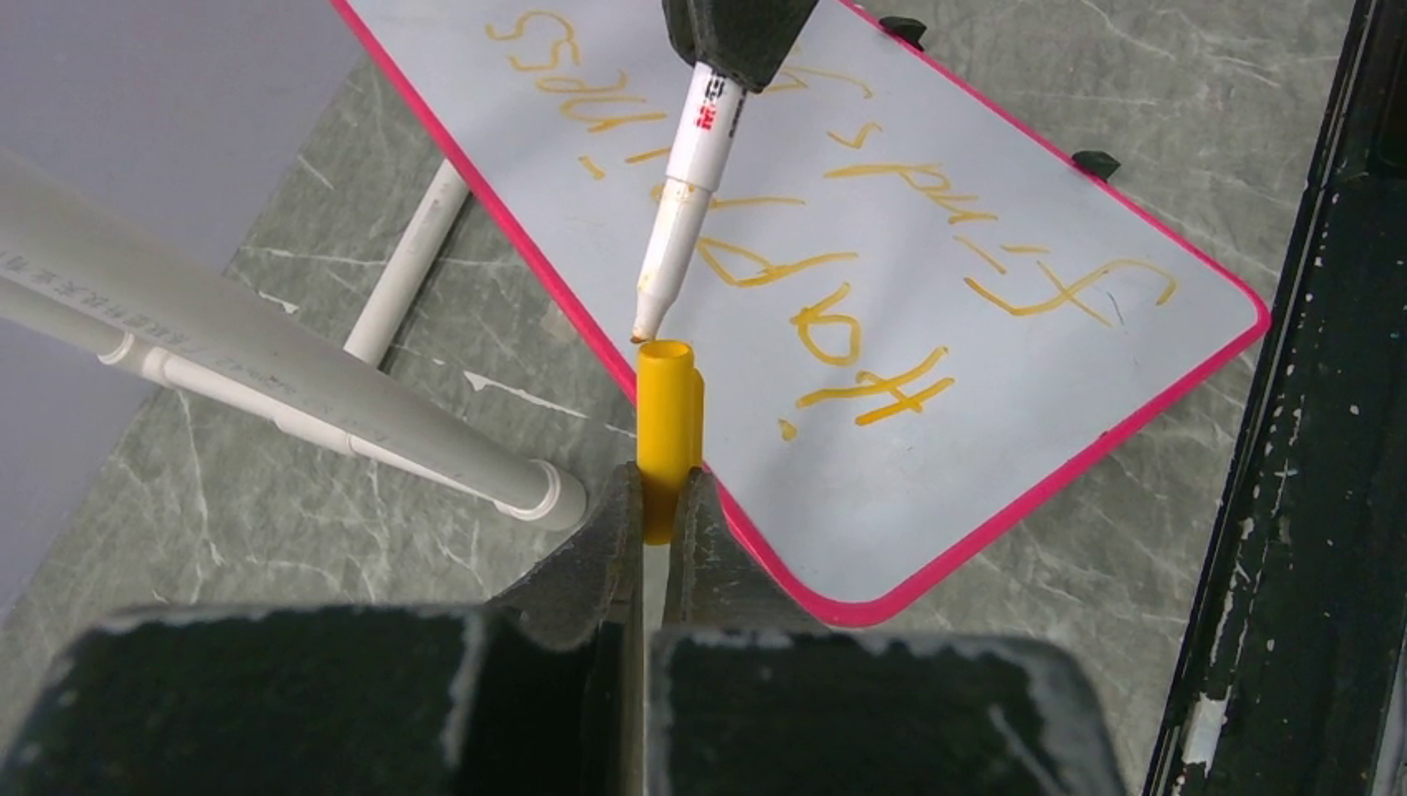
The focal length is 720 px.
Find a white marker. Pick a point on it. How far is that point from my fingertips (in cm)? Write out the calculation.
Where the fingertips would meet: pixel (672, 486), depth ≈ 14.9 cm
White marker: pixel (715, 98), depth ≈ 11.9 cm
Ahead = object depth - fingertip depth = 11.9 - 14.9 = -3.0 cm
Right of the fingertips ≈ 0.8 cm
Down from the fingertips ≈ -6.8 cm
Distance = √(ahead² + right² + down²) = √((-3.0)² + 0.8² + (-6.8)²) = 7.5 cm
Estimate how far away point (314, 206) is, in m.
0.585
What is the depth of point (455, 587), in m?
0.431
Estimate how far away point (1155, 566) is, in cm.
33.3
